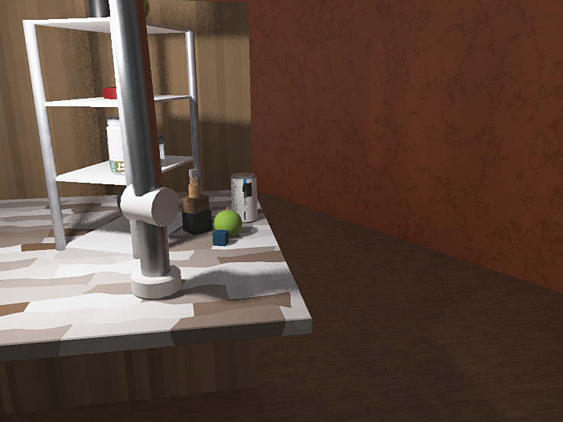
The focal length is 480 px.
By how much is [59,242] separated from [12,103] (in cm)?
72.3

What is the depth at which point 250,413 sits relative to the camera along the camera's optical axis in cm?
181.4

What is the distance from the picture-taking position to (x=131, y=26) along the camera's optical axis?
72.0 centimetres

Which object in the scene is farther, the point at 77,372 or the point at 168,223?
the point at 77,372

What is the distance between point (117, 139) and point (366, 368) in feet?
5.007

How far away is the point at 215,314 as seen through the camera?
2.569ft

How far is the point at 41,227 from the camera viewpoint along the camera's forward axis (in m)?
1.227

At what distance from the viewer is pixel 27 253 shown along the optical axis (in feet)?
3.450

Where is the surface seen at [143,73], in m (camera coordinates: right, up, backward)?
(-0.213, 0.212, -0.746)

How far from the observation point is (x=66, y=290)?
34.41 inches

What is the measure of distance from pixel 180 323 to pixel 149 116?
331 millimetres

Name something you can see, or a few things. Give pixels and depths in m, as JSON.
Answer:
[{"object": "cube", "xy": [197, 222], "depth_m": 1.159}, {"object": "block", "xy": [220, 238], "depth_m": 1.082}, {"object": "cylinder", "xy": [98, 0], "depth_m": 0.933}]

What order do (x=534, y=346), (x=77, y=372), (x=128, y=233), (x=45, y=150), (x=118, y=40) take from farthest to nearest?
(x=534, y=346)
(x=77, y=372)
(x=128, y=233)
(x=45, y=150)
(x=118, y=40)

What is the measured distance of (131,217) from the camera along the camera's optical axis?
0.822 m

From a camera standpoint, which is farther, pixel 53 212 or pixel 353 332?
pixel 353 332

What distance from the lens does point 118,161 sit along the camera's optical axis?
1.035m

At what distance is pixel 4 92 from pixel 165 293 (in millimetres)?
1085

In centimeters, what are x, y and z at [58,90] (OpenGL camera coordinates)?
(-71.1, 38.4, -154.2)
